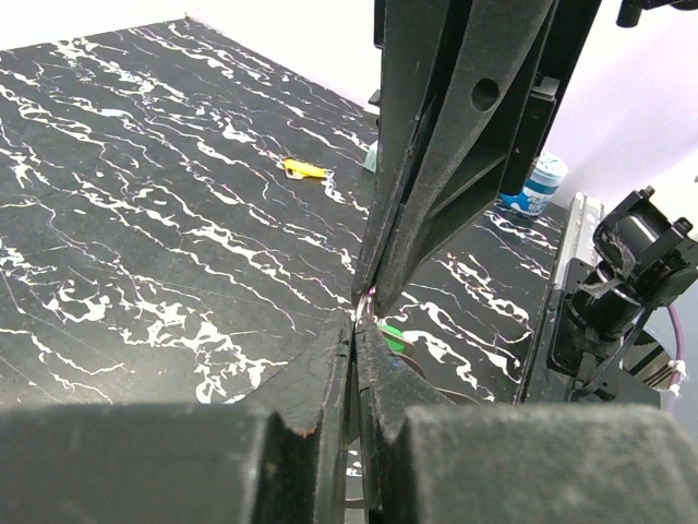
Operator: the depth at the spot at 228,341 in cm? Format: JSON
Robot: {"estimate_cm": 36.8}
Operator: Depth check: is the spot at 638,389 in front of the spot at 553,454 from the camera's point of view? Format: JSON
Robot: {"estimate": false}
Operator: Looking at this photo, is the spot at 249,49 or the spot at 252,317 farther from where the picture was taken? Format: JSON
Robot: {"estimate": "spot at 249,49"}
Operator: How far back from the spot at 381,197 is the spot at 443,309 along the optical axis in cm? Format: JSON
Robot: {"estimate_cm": 30.4}
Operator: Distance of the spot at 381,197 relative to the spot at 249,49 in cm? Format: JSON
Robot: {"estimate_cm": 73.9}
